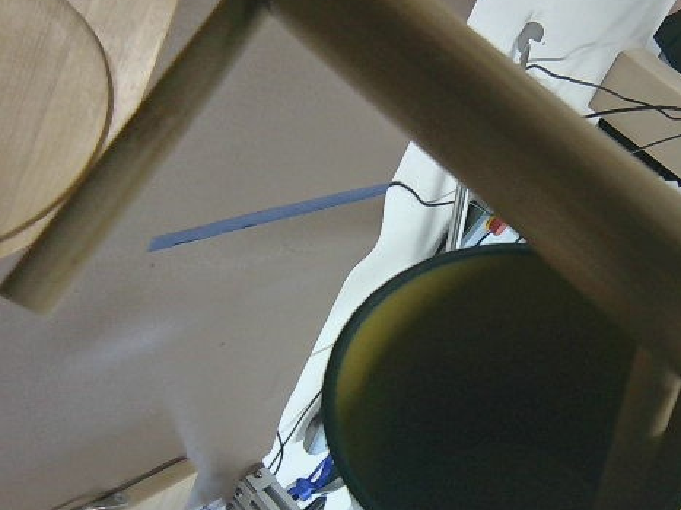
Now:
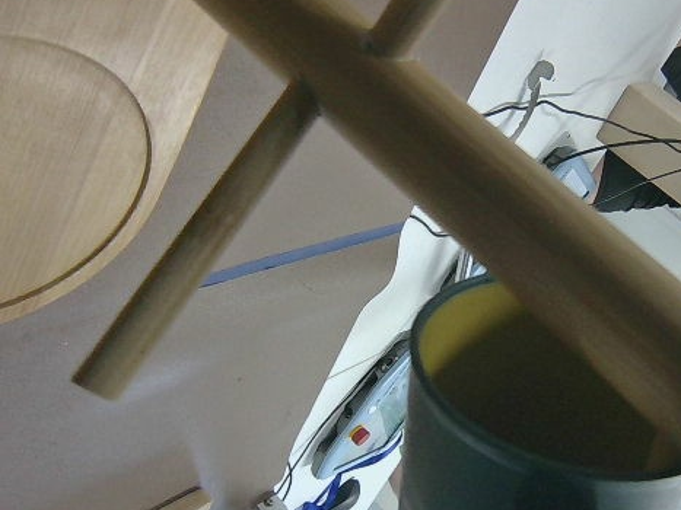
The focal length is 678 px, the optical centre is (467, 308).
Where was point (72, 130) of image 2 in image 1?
[25, 63]
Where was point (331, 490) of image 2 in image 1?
[324, 466]
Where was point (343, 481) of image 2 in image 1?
hidden
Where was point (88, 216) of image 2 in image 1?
[48, 160]
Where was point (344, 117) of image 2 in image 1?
[297, 12]
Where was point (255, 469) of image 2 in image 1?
[243, 440]
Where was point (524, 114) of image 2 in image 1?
hidden
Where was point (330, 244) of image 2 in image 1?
[311, 203]
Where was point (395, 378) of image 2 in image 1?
hidden
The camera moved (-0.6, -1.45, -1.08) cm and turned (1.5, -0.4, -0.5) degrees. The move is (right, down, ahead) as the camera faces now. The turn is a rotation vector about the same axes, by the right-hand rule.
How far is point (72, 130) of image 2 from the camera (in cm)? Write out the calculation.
Match in image 1: (25, 63)
Lens distortion: small
With the camera's turn undone = (25, 63) rotated by (-1.5, 0.4, 0.5) degrees = (38, 80)
Parallax in y = 80 - 130 = -50 px
Pixels from centre = 80 - 308 = -228 px
Depth = (focal length * move down - pixels from centre * move ahead) / parallax = (678 * (-1.45) - (-228) * (-1.08)) / (-50) = (-983.1 - 246.24) / (-50) = -1229.34 / (-50) = 24.6 cm
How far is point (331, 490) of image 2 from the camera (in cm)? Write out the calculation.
Match in image 1: (324, 466)
Lens distortion: small
With the camera's turn undone = (324, 466) rotated by (-1.5, 0.4, 0.5) degrees = (327, 483)
Parallax in y = 483 - 490 = -7 px, too small to triangulate
Depth by eye: about 132.5 cm
